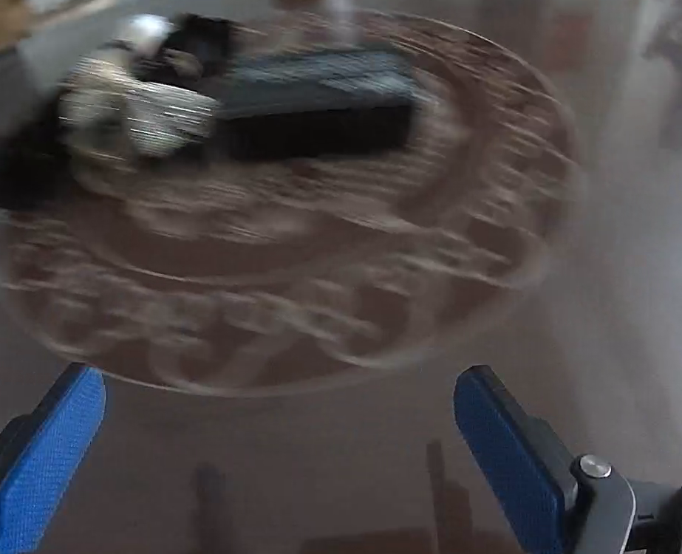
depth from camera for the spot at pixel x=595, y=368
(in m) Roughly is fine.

roughly 0.16 m

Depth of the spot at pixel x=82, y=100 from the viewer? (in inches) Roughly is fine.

roughly 9 in

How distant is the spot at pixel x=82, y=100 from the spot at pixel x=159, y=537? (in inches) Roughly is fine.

roughly 9 in

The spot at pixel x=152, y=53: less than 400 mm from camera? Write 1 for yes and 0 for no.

1

